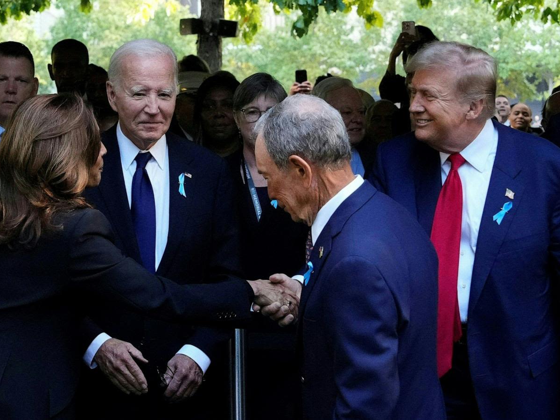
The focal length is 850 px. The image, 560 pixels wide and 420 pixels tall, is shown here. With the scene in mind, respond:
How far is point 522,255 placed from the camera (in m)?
3.36

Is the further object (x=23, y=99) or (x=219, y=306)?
(x=23, y=99)

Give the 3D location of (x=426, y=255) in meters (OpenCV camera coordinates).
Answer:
(0.47, 0.15, 2.72)

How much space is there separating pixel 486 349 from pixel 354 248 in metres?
1.17

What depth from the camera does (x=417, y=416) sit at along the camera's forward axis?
2.66 m

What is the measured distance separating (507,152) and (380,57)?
28.9 meters

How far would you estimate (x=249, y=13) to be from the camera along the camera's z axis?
11563 mm

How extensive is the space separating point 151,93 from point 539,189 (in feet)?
5.44

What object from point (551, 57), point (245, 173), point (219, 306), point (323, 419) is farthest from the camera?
point (551, 57)

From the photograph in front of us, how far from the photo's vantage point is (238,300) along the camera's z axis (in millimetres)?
3318

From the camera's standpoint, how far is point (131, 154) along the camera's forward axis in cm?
368

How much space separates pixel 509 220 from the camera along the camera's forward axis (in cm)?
336

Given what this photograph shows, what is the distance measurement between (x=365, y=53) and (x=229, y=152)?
2628 centimetres

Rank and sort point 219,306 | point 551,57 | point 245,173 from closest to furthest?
point 219,306, point 245,173, point 551,57

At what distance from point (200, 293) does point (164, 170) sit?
0.76 meters

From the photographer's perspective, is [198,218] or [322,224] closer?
[322,224]

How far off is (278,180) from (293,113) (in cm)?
23

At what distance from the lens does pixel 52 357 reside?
9.26 feet

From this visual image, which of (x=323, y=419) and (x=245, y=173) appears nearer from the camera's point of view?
(x=323, y=419)

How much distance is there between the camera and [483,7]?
29974 mm

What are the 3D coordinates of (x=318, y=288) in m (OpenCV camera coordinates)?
(0.12, 0.24, 2.61)

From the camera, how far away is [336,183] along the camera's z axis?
2685mm

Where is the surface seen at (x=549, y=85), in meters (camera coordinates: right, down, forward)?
(10.21, -4.74, 32.61)
